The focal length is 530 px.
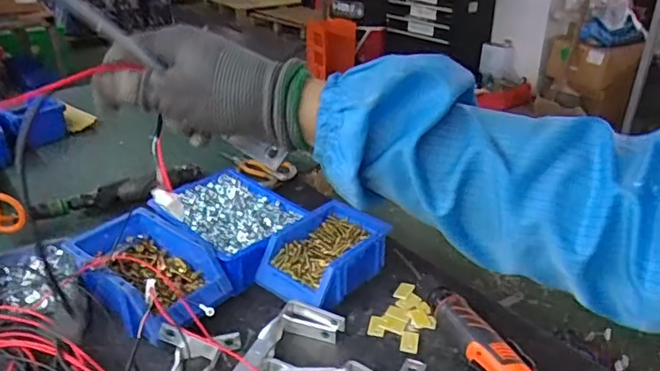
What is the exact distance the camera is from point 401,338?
0.608 meters

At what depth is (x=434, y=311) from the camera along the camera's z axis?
0.631 m

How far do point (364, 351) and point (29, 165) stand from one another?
754 mm

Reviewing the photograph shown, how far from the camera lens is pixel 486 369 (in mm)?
531

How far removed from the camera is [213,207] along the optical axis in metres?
0.764

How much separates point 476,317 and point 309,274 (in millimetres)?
201

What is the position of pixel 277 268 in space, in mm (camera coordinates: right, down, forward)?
(-66, 103, 663)

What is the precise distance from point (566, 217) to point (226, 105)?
21.1 centimetres

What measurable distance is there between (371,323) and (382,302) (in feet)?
0.152

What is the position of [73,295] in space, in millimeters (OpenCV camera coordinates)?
(-293, 126, 607)

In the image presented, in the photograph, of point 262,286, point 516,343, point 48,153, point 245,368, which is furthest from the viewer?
point 48,153

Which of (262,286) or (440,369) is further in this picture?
(262,286)

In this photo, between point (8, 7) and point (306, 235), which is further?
point (8, 7)

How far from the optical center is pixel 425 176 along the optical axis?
31.8 centimetres

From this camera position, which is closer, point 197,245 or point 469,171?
point 469,171

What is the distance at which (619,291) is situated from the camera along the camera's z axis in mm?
304

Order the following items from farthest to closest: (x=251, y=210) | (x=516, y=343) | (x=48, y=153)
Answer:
(x=48, y=153) → (x=251, y=210) → (x=516, y=343)

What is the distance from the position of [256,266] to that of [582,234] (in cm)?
45.7

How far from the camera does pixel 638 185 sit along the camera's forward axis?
11.03 inches

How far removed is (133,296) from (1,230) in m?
0.285

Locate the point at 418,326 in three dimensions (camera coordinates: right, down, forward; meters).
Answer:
(0.105, 0.167, 0.628)

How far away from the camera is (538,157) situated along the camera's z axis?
0.999ft

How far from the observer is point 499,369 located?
0.526 metres
